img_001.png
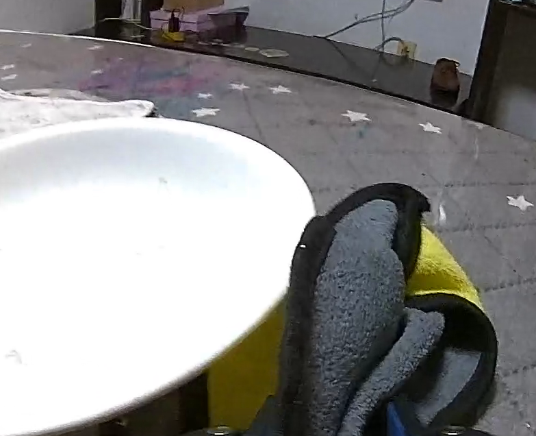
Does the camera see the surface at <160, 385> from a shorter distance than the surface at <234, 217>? Yes.
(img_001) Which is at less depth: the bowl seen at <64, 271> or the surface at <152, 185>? The bowl seen at <64, 271>.
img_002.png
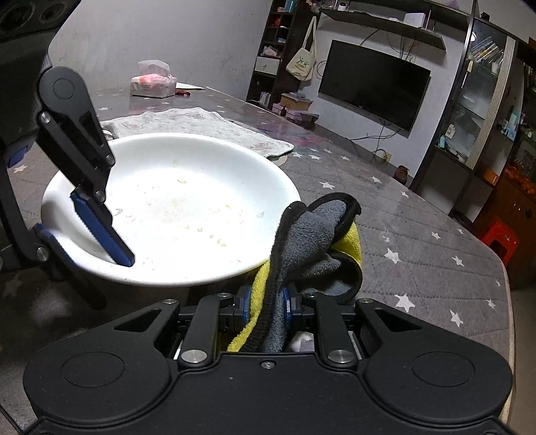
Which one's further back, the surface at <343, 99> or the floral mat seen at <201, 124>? The surface at <343, 99>.
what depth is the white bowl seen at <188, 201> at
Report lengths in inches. Roughly 9.2 inches.
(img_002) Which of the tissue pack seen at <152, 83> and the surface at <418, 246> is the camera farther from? The tissue pack seen at <152, 83>.
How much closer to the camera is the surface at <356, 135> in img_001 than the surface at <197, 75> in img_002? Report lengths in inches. 64.2 inches.
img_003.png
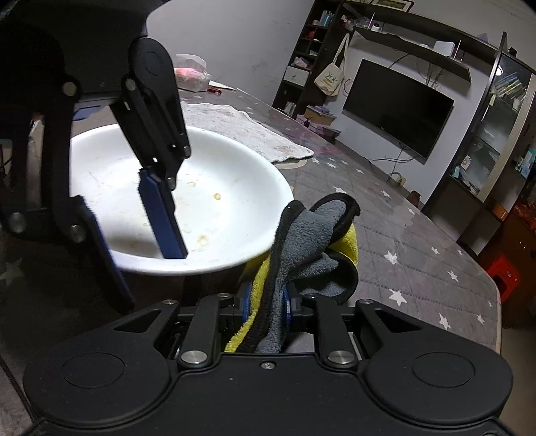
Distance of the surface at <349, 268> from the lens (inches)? Roughly 6.5 inches.
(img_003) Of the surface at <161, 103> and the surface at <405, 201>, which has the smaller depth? The surface at <161, 103>.
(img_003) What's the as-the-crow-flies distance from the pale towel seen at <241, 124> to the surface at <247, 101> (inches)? Roughly 11.3 inches.
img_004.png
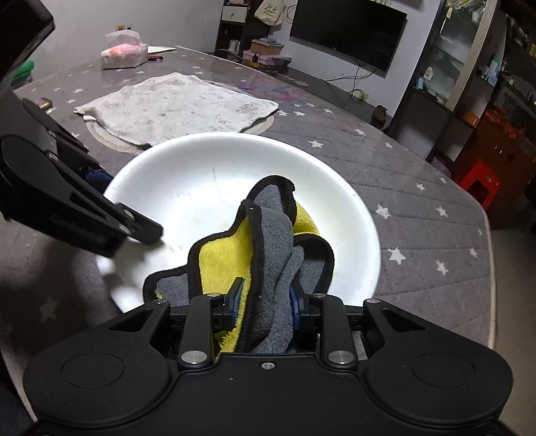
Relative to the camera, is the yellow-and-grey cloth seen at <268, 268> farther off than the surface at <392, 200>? No.
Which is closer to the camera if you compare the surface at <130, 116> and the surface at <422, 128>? The surface at <130, 116>.
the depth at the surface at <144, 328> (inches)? Roughly 2.6 inches.
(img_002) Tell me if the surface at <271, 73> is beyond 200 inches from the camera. No.
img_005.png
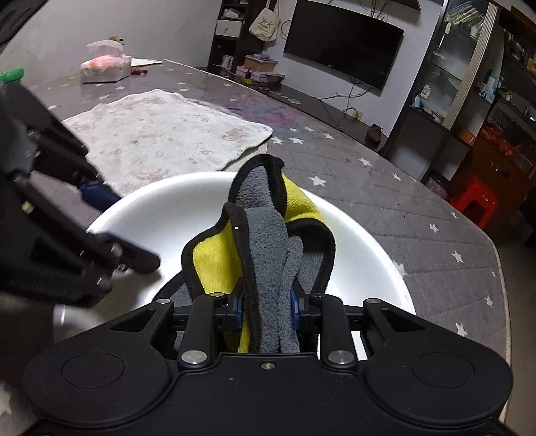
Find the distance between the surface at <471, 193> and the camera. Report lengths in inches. Roughly 54.3 inches.
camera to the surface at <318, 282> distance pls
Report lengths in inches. Roughly 5.7 inches.
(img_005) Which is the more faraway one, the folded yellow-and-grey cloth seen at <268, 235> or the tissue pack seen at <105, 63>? The tissue pack.
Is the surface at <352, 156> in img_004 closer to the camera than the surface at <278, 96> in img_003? Yes.
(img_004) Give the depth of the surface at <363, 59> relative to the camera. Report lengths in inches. Roughly 68.8 inches.
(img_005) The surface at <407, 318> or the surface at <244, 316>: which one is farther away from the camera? The surface at <244, 316>.
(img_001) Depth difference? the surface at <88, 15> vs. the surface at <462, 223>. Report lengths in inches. Roughly 87.3 inches.
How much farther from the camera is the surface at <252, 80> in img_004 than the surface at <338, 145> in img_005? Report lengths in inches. 4.5 inches.
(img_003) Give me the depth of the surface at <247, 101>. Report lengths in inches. Roughly 29.6 inches.
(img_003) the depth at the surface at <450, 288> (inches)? Roughly 10.9 inches.
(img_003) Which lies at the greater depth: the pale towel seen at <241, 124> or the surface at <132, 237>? The pale towel seen at <241, 124>.
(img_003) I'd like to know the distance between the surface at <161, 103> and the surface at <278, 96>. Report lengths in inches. Roughly 113.2 inches.
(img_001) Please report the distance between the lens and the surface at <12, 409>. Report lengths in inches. Roughly 4.7 inches.
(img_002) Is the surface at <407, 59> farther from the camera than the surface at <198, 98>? Yes.
